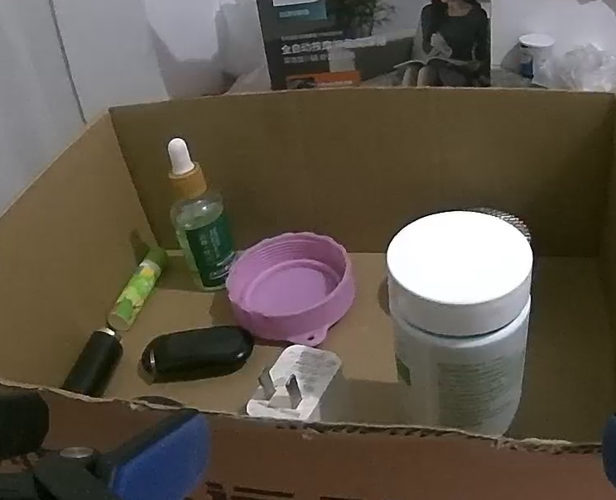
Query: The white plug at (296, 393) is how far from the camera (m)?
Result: 0.259
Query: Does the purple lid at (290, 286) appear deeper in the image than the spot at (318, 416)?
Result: yes
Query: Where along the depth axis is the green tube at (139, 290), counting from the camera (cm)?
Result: 39.4
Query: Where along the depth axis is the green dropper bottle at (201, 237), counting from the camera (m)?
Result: 0.376
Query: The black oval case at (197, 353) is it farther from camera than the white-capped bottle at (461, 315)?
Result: yes
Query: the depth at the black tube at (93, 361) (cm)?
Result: 34.3
